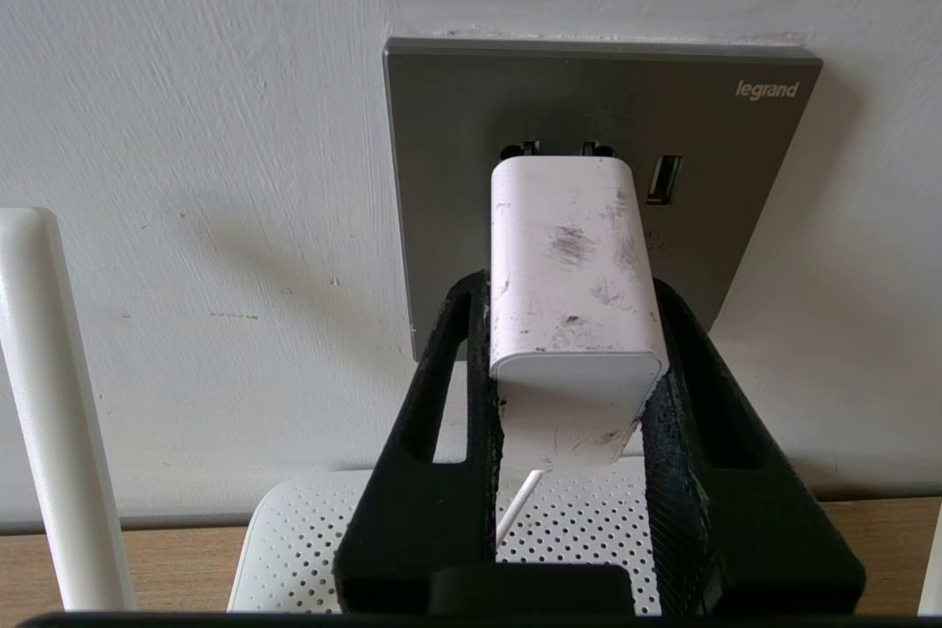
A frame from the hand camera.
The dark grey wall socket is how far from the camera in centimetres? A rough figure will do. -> Approximately 12 centimeters.
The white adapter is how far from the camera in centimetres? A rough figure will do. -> Approximately 10 centimeters.
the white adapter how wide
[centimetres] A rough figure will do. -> Somewhere near 3 centimeters.
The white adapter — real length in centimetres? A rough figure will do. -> Around 7 centimeters, longest side.
